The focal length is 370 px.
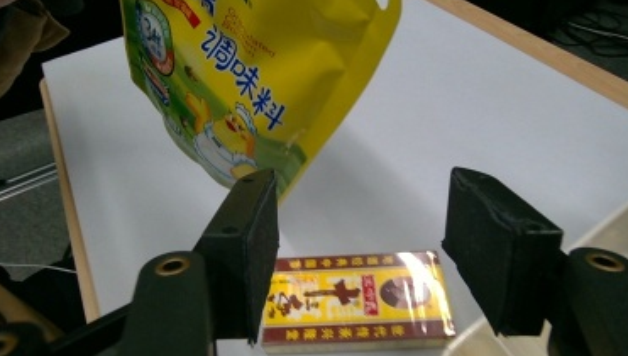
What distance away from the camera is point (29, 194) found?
1259 mm

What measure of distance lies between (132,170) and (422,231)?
0.897 feet

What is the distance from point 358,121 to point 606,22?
1.893 meters

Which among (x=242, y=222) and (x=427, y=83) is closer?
(x=242, y=222)

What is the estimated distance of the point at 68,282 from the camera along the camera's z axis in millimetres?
384

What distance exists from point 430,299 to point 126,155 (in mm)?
313

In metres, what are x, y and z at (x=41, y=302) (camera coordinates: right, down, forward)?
(-0.266, 0.122, 0.374)

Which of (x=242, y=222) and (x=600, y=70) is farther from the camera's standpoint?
(x=600, y=70)

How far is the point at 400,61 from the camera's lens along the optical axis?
1.429 feet

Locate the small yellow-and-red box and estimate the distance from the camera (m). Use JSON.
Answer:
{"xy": [354, 299], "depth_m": 0.241}

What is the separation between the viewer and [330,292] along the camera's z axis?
0.245 m

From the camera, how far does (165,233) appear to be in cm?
31.3

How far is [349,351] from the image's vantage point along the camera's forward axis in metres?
0.243

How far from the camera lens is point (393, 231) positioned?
0.970 ft

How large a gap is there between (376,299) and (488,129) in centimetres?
21.7

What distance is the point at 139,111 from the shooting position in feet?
1.356

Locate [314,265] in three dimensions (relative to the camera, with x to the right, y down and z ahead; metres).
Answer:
(0.000, 0.061, 0.258)
